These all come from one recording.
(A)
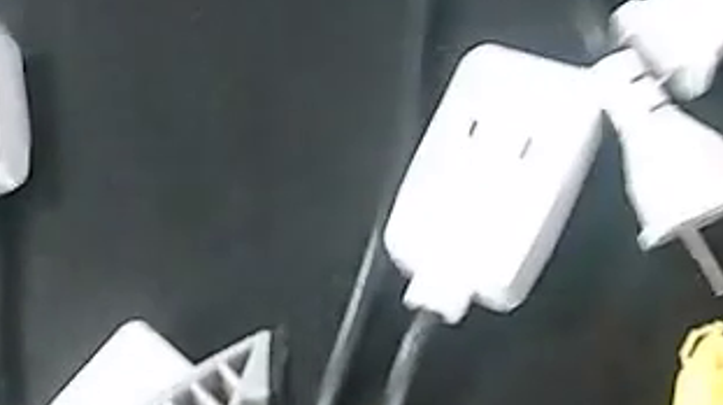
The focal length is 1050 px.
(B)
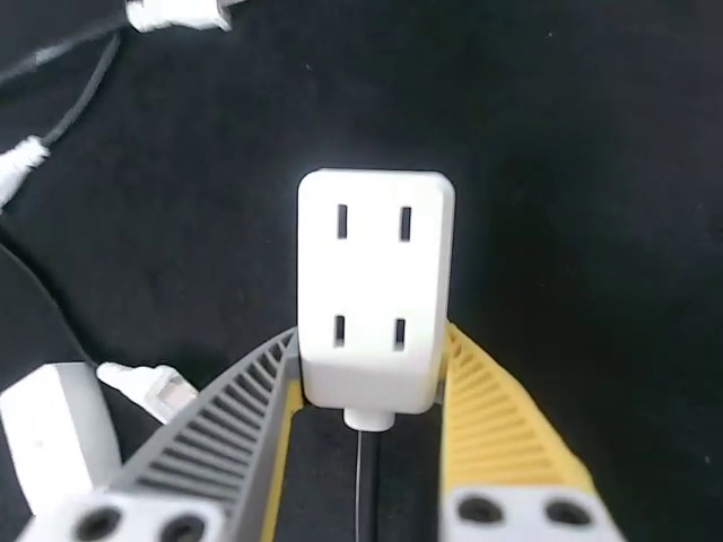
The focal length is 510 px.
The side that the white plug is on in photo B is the left.
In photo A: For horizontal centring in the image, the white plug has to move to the left.
